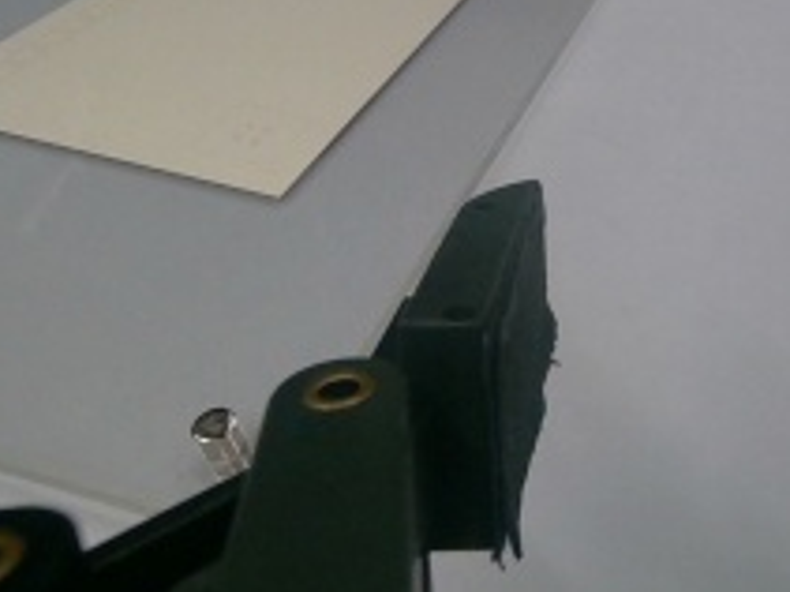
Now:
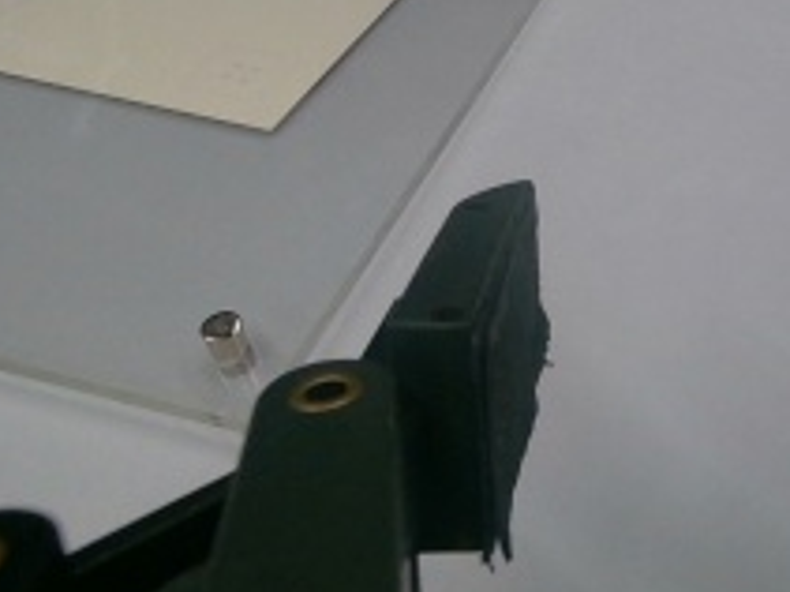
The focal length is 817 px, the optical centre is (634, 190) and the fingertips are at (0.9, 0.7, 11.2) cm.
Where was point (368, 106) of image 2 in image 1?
[382, 170]
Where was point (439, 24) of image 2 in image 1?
[458, 78]
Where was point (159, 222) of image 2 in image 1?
[158, 301]
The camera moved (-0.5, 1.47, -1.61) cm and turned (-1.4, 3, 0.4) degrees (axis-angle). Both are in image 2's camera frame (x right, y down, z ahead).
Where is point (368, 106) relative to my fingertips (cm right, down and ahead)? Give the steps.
Same point in image 1: (382, 170)
Lens distortion: small
Without the rotation = (382, 170) rotated by (1.4, -3, -0.4) degrees = (334, 151)
Parallax in y = 151 - 106 = 45 px
Pixels from centre = 151 - 190 = -39 px
Depth = (focal length × move down - pixels from centre × move ahead) / parallax = (817 × 1.47 - (-39) × (-1.61)) / 45 = (1200.99 - 62.79) / 45 = 1138.2 / 45 = 25.3 cm
Right of the camera = (x - centre x) × depth / focal length = (368 - 634) × 25.3 / 817 = -8.2 cm
Down from the camera = (y - centre y) × depth / focal length = (106 - 190) × 25.3 / 817 = -2.6 cm
Offset = (right, down, depth) - fingertips = (-8.2, -2.6, 25.3) - (0.9, 0.7, 11.2) = (-9.1, -3.3, 14.1) cm
Is that point where the fingertips would close? no
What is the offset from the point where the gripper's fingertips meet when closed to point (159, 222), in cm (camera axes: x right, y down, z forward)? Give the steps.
Same point in image 1: (158, 301)
Lens distortion: small
Without the rotation = (158, 301) rotated by (1.4, -3, -0.4) degrees = (101, 288)
Parallax in y = 288 - 222 = 66 px
Pixels from centre = 288 - 190 = 98 px
Depth = (focal length × move down - pixels from centre × move ahead) / parallax = (817 × 1.47 - 98 × (-1.61)) / 66 = (1200.99 - (-157.78)) / 66 = 1358.77 / 66 = 20.6 cm
Right of the camera = (x - centre x) × depth / focal length = (159 - 634) × 20.6 / 817 = -12.0 cm
Down from the camera = (y - centre y) × depth / focal length = (222 - 190) × 20.6 / 817 = 0.8 cm
Offset = (right, down, depth) - fingertips = (-12.0, 0.8, 20.6) - (0.9, 0.7, 11.2) = (-12.9, 0.1, 9.4) cm
Is that point where the fingertips would close? no
